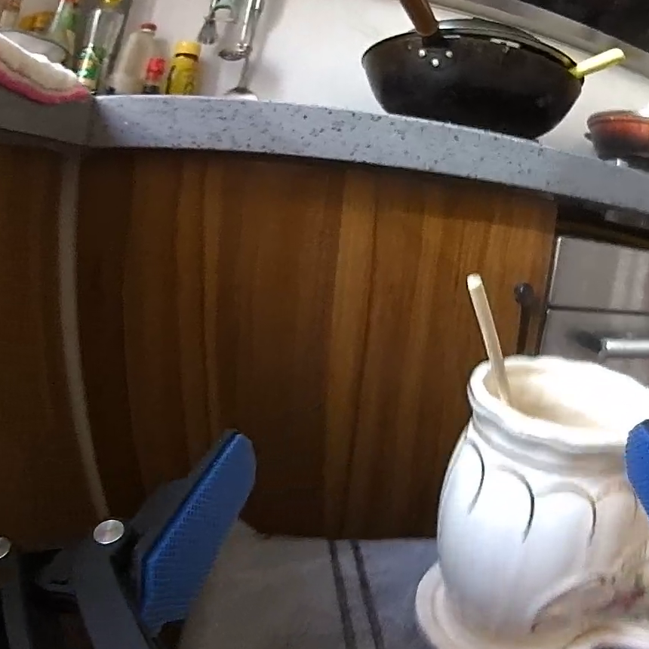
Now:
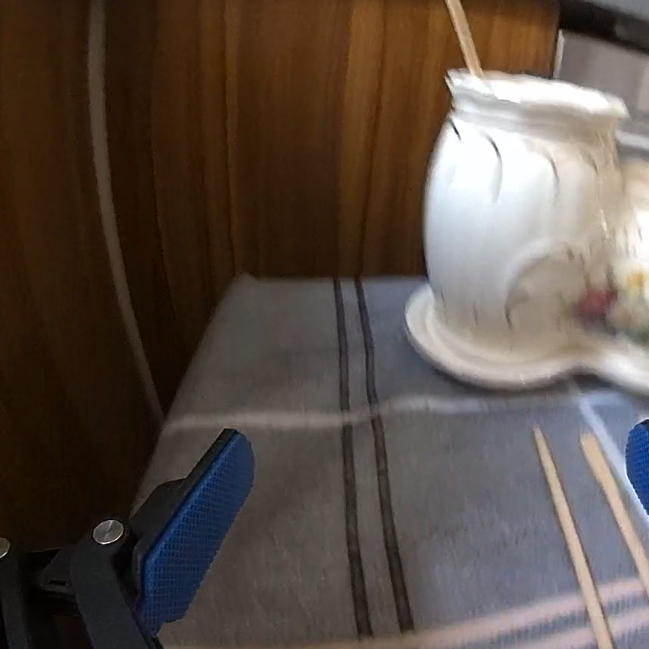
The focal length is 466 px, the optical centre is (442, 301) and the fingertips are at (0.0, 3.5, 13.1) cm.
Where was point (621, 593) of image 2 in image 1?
out of view
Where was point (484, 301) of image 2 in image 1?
[509, 621]
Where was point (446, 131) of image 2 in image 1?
[464, 443]
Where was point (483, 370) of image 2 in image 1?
out of view
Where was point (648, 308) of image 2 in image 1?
out of view
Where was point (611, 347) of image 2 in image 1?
[632, 624]
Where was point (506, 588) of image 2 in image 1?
out of view
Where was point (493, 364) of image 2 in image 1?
out of view
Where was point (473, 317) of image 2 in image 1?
[495, 627]
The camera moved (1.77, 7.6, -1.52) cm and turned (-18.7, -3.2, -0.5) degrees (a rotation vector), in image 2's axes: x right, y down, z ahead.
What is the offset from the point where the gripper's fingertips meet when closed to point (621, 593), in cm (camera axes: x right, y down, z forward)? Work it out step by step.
In image 1: out of view, so can't triangulate
Depth by eye ≈ 14.4 cm
Right of the camera ≈ 6.9 cm
Down from the camera ≈ 11.3 cm
From the fingertips = (right, down, depth) - fingertips = (6.9, 11.3, 14.4) - (0.0, 3.5, 13.1) = (6.9, 7.8, 1.3) cm
Between the fingers? no
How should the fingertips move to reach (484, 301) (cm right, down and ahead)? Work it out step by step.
In image 1: (509, 621)
Lens distortion: too large to triangulate
Depth by eye ≈ 20.9 cm
Right of the camera = (x - centre x) × depth / focal length = (484 - 442) × 20.9 / 466 = 1.9 cm
Down from the camera = (y - centre y) × depth / focal length = (301 - 301) × 20.9 / 466 = 0.0 cm
From the fingertips = (right, down, depth) - fingertips = (1.9, 0.0, 20.9) - (0.0, 3.5, 13.1) = (1.9, -3.5, 7.8) cm
Between the fingers? no
